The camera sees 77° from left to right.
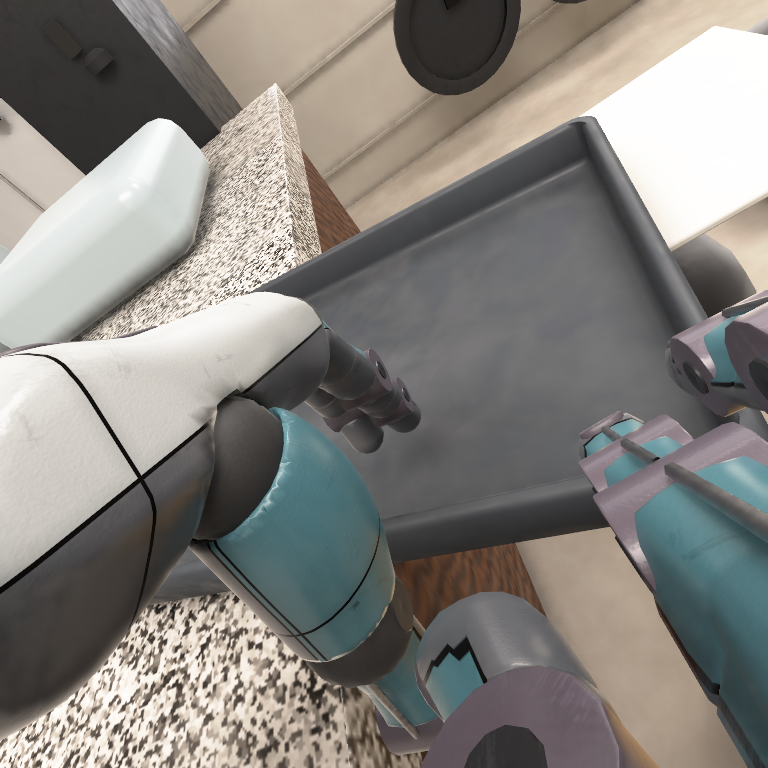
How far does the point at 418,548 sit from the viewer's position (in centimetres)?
25.6

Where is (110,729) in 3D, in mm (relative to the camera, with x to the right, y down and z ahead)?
(-189, 239, 331)

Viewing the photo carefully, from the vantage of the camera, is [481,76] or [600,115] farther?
[481,76]

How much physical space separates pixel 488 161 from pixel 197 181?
171.5 cm

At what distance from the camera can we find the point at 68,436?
6.9 cm

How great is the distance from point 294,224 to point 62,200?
67.7 cm

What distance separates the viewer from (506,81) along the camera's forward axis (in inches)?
100.68

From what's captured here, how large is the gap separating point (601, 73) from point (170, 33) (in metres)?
1.86

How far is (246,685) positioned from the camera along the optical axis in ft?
0.97

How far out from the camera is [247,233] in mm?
773

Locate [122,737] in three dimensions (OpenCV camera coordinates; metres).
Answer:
(-0.176, 0.238, 0.322)

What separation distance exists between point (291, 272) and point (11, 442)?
43.7 centimetres

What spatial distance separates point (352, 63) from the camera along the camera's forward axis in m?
2.37

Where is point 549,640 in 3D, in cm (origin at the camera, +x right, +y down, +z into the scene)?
(2.1, 3.3, 6.2)

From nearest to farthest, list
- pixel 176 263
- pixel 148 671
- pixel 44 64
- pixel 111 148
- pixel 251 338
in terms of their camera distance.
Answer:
pixel 251 338
pixel 148 671
pixel 176 263
pixel 44 64
pixel 111 148

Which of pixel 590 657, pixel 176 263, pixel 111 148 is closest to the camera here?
pixel 176 263

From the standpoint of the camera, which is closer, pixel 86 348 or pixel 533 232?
pixel 86 348

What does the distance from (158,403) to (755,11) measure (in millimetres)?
2762

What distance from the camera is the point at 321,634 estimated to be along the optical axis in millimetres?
106

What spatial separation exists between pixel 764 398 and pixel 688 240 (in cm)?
28.4

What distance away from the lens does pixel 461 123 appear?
104.58 inches

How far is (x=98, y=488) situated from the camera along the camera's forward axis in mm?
69

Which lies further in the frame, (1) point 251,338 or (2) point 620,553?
(2) point 620,553
